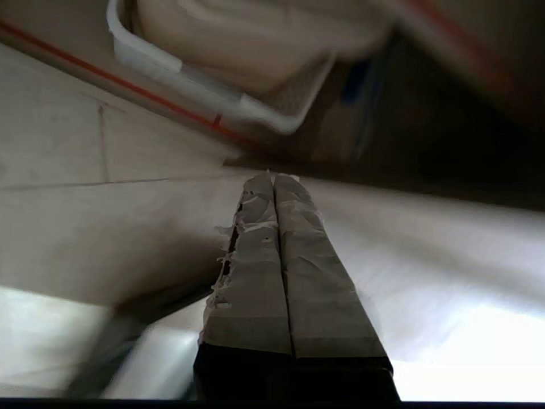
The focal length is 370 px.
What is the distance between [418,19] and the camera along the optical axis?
0.899ft

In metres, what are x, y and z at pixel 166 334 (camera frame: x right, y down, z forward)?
(-0.140, 0.172, 0.473)

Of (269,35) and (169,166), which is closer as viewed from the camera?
(269,35)

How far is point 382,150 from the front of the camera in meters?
0.528

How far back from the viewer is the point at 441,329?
43.59 inches

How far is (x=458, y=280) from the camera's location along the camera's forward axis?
1.116 metres

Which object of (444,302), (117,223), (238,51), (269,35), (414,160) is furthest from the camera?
(444,302)

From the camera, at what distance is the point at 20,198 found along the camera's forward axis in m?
0.565

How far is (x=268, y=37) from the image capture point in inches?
12.87

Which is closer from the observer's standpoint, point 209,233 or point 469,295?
point 209,233

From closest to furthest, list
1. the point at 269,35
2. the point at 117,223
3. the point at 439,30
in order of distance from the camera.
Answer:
1. the point at 439,30
2. the point at 269,35
3. the point at 117,223

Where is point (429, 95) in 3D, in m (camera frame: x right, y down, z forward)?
(0.221, -0.155, 0.543)

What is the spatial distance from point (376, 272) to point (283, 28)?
2.454 feet

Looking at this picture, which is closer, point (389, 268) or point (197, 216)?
point (197, 216)

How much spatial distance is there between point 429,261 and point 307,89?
738 millimetres

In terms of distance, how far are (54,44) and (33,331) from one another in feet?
1.524

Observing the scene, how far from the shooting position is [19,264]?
22.49 inches

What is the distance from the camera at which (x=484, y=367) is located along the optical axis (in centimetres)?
122.4

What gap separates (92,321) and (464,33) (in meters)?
0.675

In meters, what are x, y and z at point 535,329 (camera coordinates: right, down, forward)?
(0.905, 0.433, 1.337)

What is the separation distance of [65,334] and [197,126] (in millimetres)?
431

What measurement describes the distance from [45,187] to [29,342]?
265 millimetres

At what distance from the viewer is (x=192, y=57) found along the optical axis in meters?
0.437
